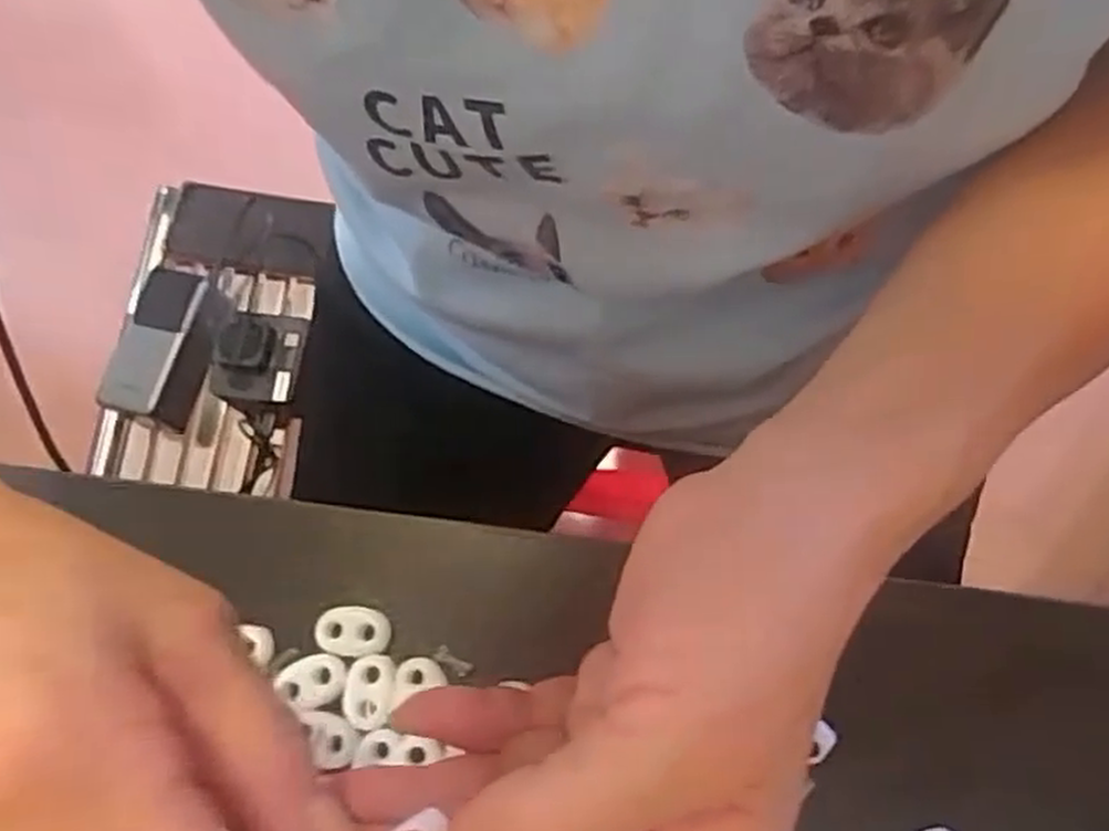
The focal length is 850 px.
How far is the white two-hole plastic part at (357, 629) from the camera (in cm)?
26.4
